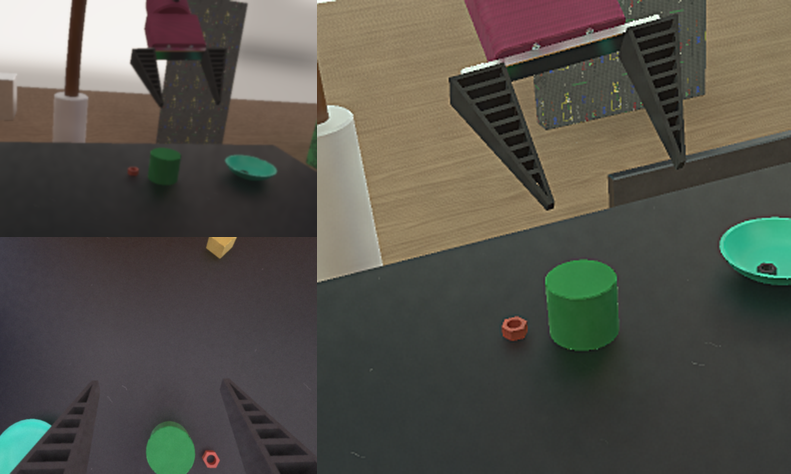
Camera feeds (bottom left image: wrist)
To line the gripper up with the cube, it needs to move 9.5 centimetres right.
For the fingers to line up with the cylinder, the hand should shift 1.4 centimetres right.
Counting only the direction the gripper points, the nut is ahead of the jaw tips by 2.3 centimetres.
